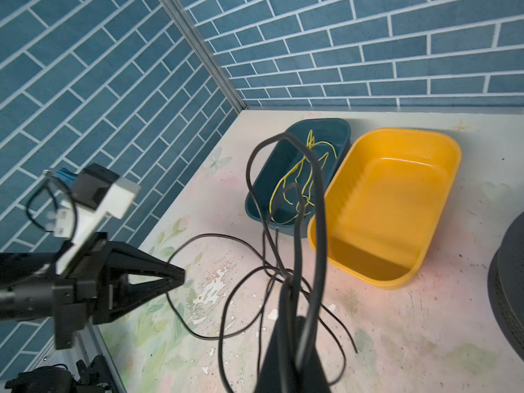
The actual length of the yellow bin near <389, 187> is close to 24.4 cm.
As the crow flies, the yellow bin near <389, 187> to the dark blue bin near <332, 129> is 17.1 cm.
